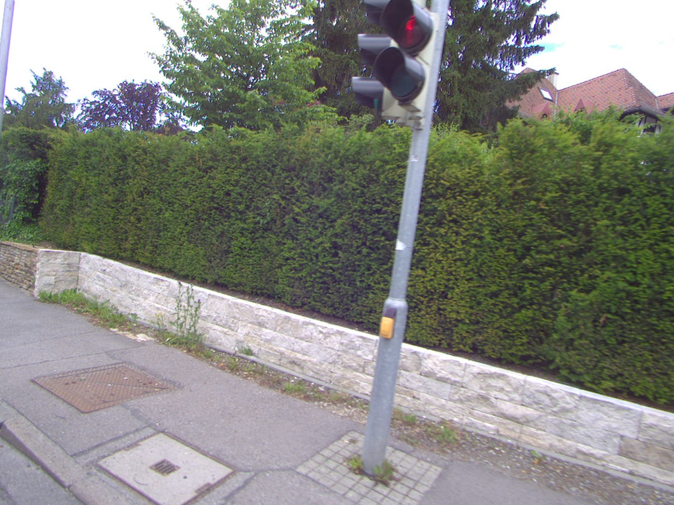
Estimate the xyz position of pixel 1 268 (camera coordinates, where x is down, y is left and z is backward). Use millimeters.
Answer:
(334, 7358, -8777)

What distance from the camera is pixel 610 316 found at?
3657 mm

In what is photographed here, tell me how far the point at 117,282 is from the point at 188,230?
172cm

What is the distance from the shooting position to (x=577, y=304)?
12.3 feet

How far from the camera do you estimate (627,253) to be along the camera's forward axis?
12.0 feet

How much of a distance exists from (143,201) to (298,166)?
3447 millimetres

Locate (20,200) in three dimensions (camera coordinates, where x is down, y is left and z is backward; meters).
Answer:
(-1.12, 7.16, -9.13)

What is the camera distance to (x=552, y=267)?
4061 millimetres

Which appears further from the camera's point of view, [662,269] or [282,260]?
[282,260]

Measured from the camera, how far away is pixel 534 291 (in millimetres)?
3974

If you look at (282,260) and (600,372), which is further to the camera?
(282,260)

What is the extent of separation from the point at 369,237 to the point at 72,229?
6.82 m

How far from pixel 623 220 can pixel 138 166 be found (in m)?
7.21

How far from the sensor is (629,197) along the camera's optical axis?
12.4 ft

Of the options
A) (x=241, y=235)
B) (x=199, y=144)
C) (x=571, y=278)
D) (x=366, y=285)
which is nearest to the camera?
(x=571, y=278)

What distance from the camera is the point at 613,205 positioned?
377 centimetres

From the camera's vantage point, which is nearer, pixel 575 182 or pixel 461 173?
pixel 575 182

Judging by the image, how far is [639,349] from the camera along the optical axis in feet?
11.6

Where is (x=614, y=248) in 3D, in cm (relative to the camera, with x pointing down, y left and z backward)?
(-4, -238, -369)

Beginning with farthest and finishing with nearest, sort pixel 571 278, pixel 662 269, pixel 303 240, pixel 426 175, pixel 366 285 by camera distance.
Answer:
pixel 303 240 > pixel 366 285 > pixel 571 278 > pixel 662 269 > pixel 426 175

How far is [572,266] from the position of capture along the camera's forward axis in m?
3.93

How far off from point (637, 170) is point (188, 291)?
526 centimetres

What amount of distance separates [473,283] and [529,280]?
51 cm
